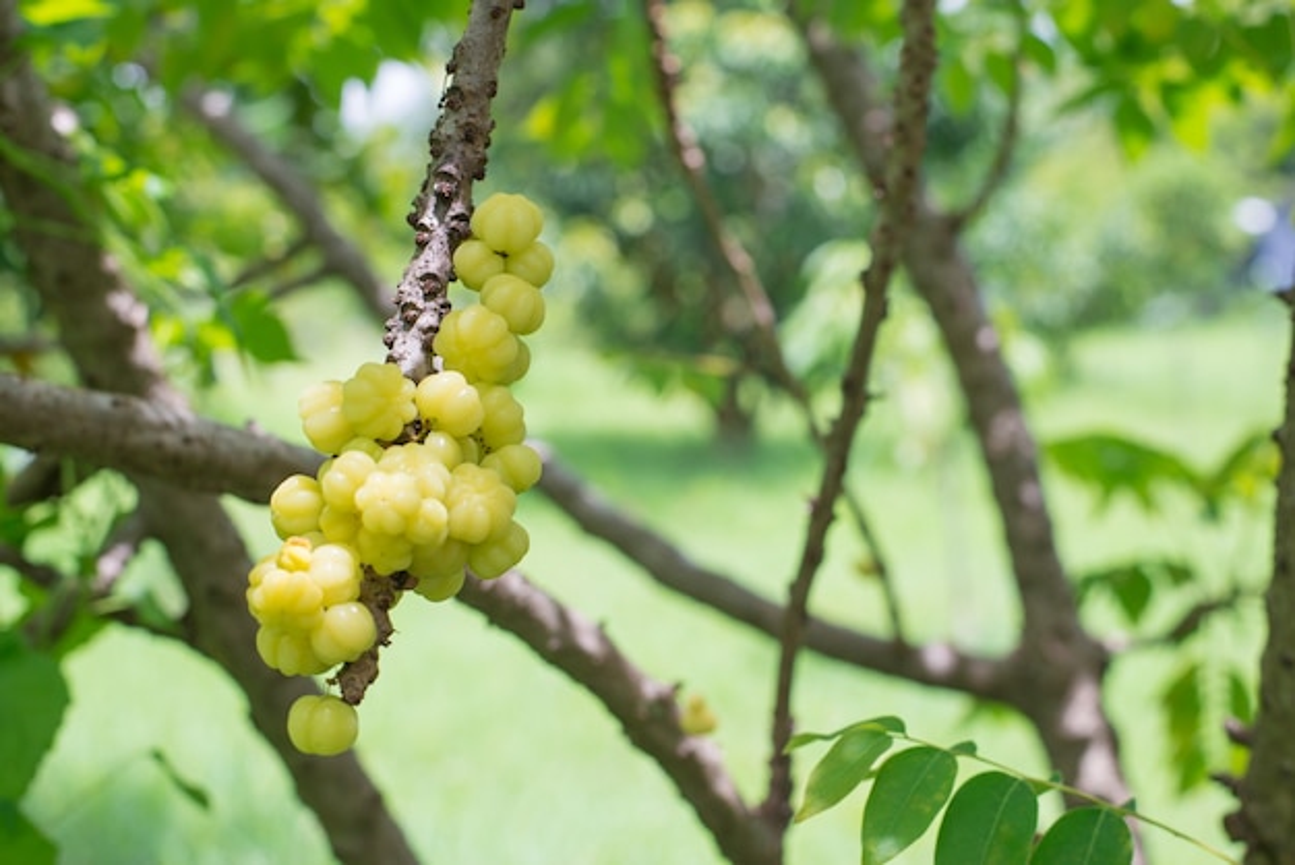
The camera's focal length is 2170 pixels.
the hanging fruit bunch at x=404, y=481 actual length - 136 mm
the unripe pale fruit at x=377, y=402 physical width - 18 mm
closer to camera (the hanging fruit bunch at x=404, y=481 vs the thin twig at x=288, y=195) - the hanging fruit bunch
